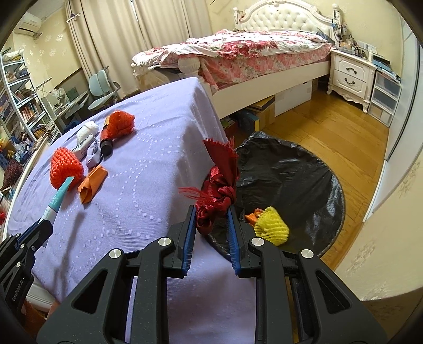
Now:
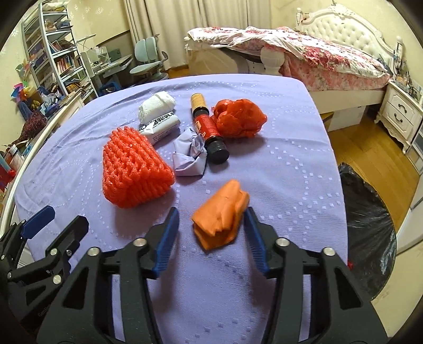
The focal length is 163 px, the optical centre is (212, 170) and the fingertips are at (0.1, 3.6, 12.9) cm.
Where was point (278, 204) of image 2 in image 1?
[127, 165]
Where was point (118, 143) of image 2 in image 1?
[55, 155]
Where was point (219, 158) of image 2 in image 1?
[108, 151]
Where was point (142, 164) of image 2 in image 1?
[63, 161]
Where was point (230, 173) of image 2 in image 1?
[111, 158]
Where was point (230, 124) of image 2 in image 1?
[110, 129]
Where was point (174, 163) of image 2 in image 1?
[86, 161]
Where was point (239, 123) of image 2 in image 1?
[114, 126]
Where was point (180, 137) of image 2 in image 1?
[90, 146]
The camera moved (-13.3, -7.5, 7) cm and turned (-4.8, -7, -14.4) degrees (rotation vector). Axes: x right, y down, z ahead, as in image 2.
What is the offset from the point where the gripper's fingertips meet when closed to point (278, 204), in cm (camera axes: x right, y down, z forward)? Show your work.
Match in image 1: (127, 165)
Lens distortion: too large to triangulate
Depth ≈ 12.7 cm
Right of the camera ≈ 5.5 cm
Down from the camera ≈ 2.8 cm
Offset = (right, down, depth) − fingertips = (5.5, 2.8, 12.7) − (0.1, 3.6, 12.9) = (5.4, -0.8, -0.2) cm
Between the fingers? no
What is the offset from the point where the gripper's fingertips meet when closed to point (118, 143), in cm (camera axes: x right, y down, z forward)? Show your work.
Match in image 1: (55, 155)
Lens distortion: too large to triangulate
Depth ≈ 12.4 cm
Right of the camera ≈ -8.2 cm
Down from the camera ≈ -2.4 cm
Offset = (right, down, depth) − fingertips = (-8.2, -2.4, 12.4) − (0.1, 3.6, 12.9) = (-8.3, -6.0, -0.5) cm
Between the fingers? no
